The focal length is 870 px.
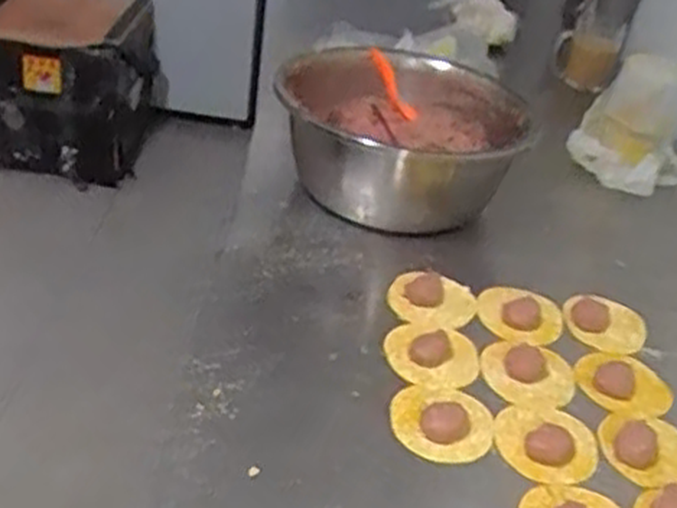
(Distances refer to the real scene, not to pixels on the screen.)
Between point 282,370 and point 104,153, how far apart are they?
5.841 feet

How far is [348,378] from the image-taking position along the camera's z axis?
0.719 m

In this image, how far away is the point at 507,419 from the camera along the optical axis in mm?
698

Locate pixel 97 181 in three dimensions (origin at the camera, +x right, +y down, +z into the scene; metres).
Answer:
(-0.658, -0.199, 2.395)

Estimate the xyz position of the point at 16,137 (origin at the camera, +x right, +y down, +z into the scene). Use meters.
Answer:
(-0.855, -0.309, 2.335)

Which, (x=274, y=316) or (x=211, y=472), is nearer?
(x=211, y=472)

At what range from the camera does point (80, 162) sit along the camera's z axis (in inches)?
92.81

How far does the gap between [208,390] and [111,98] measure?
1.814 metres

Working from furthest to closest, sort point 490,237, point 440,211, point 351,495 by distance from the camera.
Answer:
1. point 490,237
2. point 440,211
3. point 351,495

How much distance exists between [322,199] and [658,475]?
17.68 inches

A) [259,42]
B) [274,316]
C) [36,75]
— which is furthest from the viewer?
[259,42]

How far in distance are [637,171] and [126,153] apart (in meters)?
1.692

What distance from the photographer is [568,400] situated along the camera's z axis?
72.7cm

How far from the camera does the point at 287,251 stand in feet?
2.850

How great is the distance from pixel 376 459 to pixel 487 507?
0.292ft

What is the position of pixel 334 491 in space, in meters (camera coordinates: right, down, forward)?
(-0.003, 0.171, 0.627)

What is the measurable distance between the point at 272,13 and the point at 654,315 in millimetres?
1922

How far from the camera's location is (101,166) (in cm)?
239.8

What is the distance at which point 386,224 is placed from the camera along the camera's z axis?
913 millimetres

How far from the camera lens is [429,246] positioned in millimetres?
905

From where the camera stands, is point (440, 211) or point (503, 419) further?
point (440, 211)

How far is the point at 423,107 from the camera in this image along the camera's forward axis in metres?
1.040
